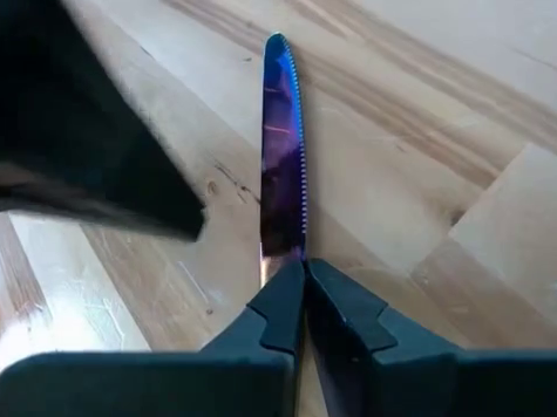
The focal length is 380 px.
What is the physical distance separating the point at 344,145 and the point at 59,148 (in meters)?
0.077

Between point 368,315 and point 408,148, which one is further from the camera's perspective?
point 408,148

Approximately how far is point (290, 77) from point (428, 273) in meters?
0.074

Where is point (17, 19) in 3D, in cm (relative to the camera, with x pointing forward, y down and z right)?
(7.4, -3.8, -5.2)

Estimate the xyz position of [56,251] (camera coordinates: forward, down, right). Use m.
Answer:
(0.201, 0.023, -0.119)

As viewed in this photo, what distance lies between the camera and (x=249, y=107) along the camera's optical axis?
0.461ft

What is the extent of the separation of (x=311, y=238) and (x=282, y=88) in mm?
50

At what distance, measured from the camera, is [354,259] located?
0.110m

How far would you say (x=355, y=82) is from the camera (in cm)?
11.8

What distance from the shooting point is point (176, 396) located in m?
0.033

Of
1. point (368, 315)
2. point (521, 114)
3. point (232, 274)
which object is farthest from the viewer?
point (232, 274)

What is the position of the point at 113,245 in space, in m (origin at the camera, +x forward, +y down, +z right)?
(0.176, 0.017, -0.077)

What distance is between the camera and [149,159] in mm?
107

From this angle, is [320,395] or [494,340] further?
[320,395]

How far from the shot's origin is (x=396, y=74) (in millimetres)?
111

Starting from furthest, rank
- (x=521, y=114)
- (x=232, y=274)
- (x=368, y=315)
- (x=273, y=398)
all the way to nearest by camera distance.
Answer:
(x=232, y=274) → (x=521, y=114) → (x=368, y=315) → (x=273, y=398)

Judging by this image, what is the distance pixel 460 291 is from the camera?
0.094m

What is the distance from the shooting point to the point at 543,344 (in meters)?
0.084

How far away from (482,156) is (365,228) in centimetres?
3.5

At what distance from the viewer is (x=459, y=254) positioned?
0.095 metres

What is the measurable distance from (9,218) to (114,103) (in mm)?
184

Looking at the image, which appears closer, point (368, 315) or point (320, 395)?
point (368, 315)

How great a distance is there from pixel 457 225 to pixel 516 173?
0.70 inches
